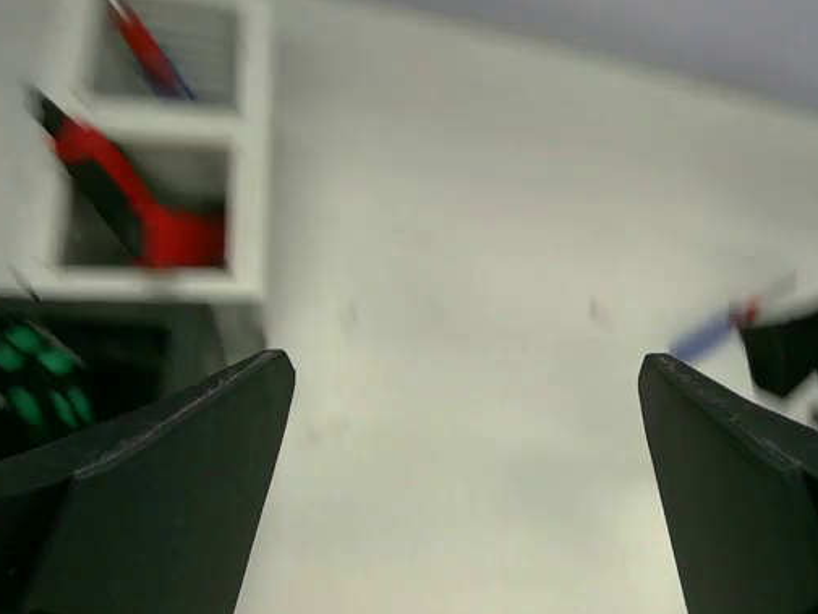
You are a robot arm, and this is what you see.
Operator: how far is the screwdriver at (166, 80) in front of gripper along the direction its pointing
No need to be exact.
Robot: 27 cm.
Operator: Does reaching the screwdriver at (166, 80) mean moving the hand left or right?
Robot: Left.
